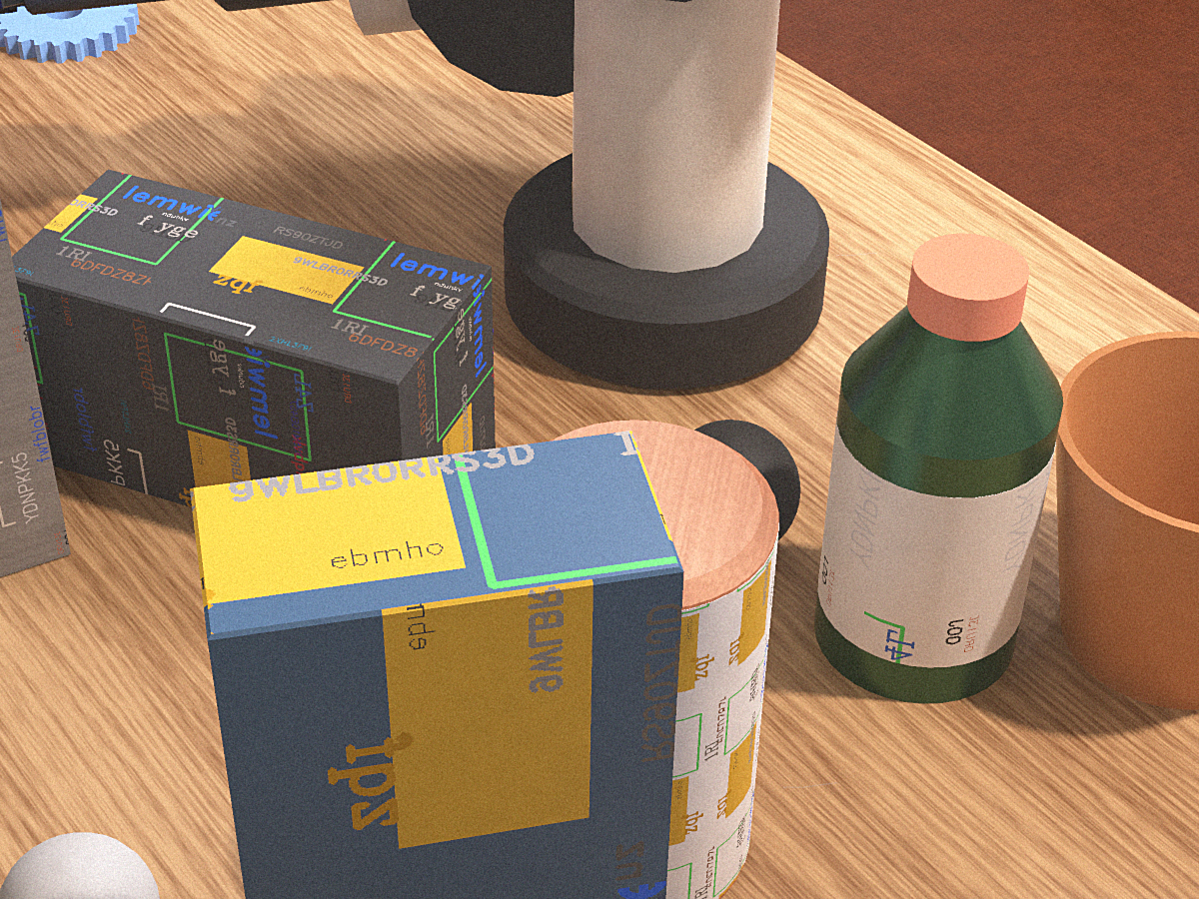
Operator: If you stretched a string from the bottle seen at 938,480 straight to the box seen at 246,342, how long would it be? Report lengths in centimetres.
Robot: about 20.4 centimetres
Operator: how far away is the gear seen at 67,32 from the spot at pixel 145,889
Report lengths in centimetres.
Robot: about 47.5 centimetres
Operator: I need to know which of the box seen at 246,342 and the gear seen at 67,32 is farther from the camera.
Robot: the gear
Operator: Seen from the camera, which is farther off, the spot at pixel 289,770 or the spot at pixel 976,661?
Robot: the spot at pixel 976,661
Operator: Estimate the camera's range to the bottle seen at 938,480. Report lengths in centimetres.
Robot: about 55.3 centimetres
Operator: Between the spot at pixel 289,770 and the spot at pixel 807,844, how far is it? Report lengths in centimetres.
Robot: about 20.1 centimetres
